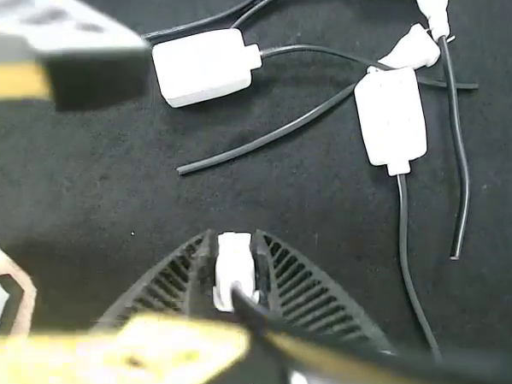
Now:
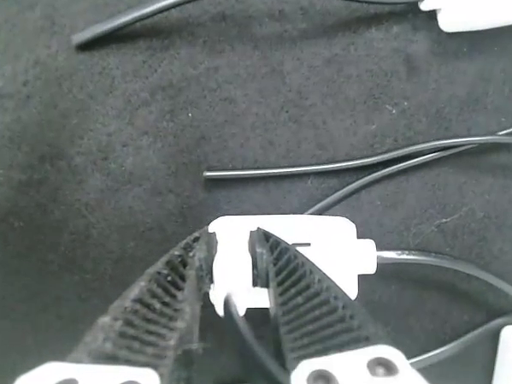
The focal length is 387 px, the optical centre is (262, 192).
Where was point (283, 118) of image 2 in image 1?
[180, 9]
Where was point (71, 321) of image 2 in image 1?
[86, 145]
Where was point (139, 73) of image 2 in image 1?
[98, 7]
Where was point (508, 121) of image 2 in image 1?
out of view
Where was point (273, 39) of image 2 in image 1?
out of view
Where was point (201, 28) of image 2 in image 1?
out of view
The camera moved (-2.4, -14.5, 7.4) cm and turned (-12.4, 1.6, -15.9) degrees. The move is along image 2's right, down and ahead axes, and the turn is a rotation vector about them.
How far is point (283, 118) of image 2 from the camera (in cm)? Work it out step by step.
Same point in image 1: (180, 9)
Lens distortion: small
Without the rotation = (180, 9) rotated by (12.4, -1.6, 15.9) degrees = (230, -128)
Shift in y = -128 - 118 = -246 px
Pixels from centre = -128 - 192 = -320 px
Depth = (focal length · move down - pixels from centre · move ahead) / shift = (387 · (-14.5) - (-320) · 7.4) / (-246) = (-5611.5 - (-2368)) / (-246) = -3243.5 / (-246) = 13.2 cm
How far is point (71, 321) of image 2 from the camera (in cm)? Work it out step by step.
Same point in image 1: (86, 145)
Lens distortion: small
Without the rotation = (86, 145) rotated by (12.4, -1.6, 15.9) degrees = (94, 3)
Shift in y = 3 - 321 = -318 px
Pixels from centre = 3 - 192 = -189 px
Depth = (focal length · move down - pixels from centre · move ahead) / shift = (387 · (-14.5) - (-189) · 7.4) / (-318) = (-5611.5 - (-1398.6)) / (-318) = -4212.9 / (-318) = 13.2 cm
